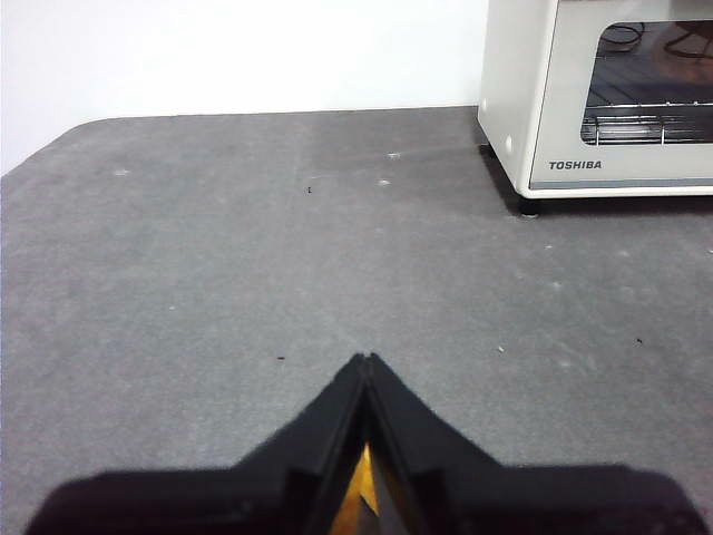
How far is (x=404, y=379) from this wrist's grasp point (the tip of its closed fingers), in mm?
173

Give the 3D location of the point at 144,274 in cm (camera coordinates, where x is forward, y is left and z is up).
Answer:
(39.0, 16.9, -0.5)

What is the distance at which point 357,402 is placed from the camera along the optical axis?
0.103 meters

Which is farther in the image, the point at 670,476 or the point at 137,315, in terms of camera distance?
the point at 137,315

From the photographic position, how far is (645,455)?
24.6 centimetres

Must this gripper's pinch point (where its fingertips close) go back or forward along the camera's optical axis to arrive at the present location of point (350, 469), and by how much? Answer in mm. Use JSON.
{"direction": "back", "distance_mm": 25}

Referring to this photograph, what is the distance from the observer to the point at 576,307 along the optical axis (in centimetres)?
34.2

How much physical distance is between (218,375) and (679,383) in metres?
0.261

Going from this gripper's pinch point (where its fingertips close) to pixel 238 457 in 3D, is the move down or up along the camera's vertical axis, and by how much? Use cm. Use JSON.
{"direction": "down", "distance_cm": 6.5}

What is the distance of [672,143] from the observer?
1.299ft

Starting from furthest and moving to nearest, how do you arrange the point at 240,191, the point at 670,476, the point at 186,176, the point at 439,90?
the point at 439,90 > the point at 186,176 > the point at 240,191 > the point at 670,476

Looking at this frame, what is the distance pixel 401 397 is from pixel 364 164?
486 mm

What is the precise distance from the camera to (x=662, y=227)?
16.70 inches

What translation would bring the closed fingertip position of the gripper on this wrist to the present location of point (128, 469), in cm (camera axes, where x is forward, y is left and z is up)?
(12.6, 11.6, -6.9)

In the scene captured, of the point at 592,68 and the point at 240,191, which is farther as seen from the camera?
the point at 240,191

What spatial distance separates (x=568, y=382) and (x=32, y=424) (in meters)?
0.294

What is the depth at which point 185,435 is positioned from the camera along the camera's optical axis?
0.265 metres

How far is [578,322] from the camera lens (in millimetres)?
329

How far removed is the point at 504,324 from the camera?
0.329m

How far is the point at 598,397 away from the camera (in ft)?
0.907

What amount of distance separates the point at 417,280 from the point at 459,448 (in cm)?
29.2

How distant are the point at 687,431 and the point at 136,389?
297 mm

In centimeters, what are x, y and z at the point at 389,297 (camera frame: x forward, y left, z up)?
(35.8, -1.7, -2.1)

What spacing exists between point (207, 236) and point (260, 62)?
1.231 feet

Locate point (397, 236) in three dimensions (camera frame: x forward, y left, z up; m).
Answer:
(0.430, -0.027, 0.027)

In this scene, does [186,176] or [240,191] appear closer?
[240,191]

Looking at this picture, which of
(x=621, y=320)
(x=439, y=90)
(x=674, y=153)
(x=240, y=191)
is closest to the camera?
(x=621, y=320)
